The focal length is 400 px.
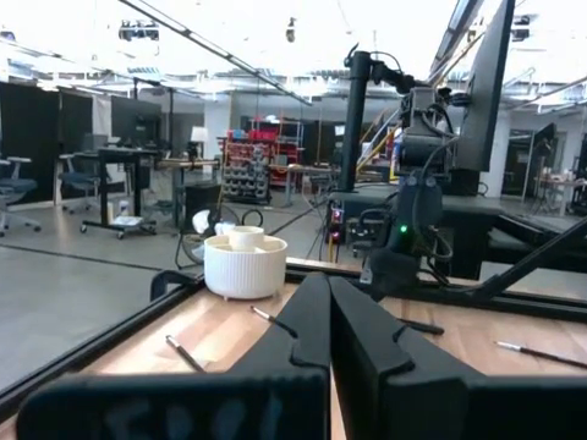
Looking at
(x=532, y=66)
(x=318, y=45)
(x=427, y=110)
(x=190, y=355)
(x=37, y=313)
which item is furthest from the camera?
(x=318, y=45)

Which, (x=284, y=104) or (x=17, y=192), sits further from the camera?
(x=284, y=104)

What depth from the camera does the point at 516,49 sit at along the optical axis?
3.566m

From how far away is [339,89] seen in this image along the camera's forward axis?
4.366 metres

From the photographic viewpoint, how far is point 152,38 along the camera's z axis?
4.380 meters

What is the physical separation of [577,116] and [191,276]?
443.0 centimetres

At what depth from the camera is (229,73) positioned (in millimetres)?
4457

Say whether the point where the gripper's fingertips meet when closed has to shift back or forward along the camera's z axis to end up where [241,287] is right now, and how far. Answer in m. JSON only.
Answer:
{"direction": "forward", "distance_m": 0.424}

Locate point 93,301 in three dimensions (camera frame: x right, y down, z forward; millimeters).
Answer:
(-1129, 459, 2226)

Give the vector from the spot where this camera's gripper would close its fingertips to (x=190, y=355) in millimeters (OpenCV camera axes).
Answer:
(-119, 121, 303)

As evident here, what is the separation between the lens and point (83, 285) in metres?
2.402

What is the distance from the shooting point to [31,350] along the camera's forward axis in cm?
177.6

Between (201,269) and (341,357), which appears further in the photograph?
(201,269)

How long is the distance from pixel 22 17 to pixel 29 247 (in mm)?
2681

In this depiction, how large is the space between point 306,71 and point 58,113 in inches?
102.71

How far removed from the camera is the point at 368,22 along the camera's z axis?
3897 mm

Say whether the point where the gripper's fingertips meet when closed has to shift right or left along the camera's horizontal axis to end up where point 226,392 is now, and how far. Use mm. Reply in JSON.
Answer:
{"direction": "left", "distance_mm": 17}

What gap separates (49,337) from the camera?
6.113 feet

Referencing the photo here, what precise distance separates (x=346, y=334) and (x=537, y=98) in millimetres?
4399

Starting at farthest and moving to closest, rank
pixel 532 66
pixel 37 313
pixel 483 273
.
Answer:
pixel 532 66 > pixel 37 313 > pixel 483 273

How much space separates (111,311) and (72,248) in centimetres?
110.7

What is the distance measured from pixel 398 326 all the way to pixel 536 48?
4.347 m

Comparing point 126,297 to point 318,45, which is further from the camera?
point 318,45

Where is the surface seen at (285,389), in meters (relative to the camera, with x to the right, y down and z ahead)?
(-0.001, 0.015, 0.036)

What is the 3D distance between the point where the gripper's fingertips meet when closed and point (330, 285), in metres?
0.013

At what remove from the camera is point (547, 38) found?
3470mm

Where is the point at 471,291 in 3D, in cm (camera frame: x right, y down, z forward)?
(25.8, 10.4, 56.9)
